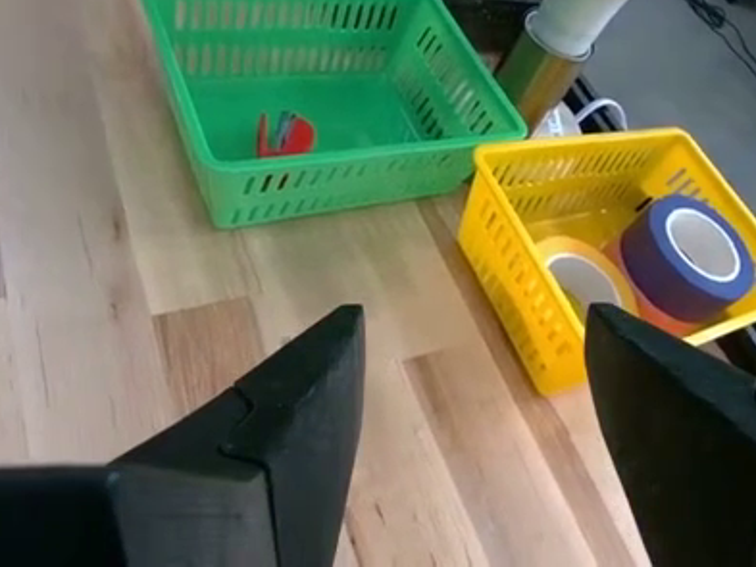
Which direction, right or left, would the purple tape roll @ x=685, y=252 travel in this view if relocated to the gripper's other side?

left

If a spotlight crossed the photo starting at the right edge, would it light the yellow basket @ x=570, y=185 before or after lighting the centre?

before

To get the purple tape roll @ x=685, y=252 out of the picture by the longest sideways route, do I slide it left or right?

left

If the gripper pushed the yellowish tape roll @ x=591, y=277 sideways away from itself, which way would the yellowish tape roll @ x=591, y=277 slide, left or right, from the camera's view?

right

If the left half of the photo were blacked out, could you still see the part of the yellow basket @ x=570, y=185?

yes

